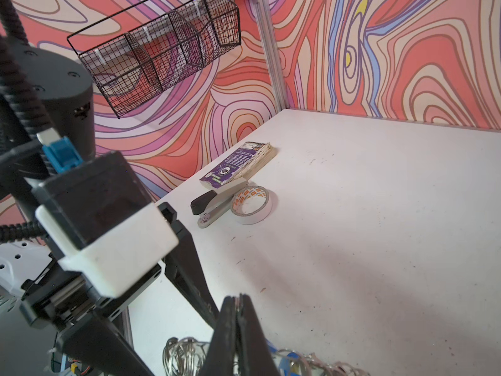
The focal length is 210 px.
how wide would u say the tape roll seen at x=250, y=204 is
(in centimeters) ~8.6cm
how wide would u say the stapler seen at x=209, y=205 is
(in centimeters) ~5.8cm
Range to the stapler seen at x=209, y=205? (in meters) ~0.474m
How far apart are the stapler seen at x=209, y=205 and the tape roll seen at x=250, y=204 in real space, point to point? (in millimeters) ~93mm
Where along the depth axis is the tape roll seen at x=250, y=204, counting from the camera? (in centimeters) ~46.7cm
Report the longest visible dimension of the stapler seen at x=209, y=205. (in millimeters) ~134mm
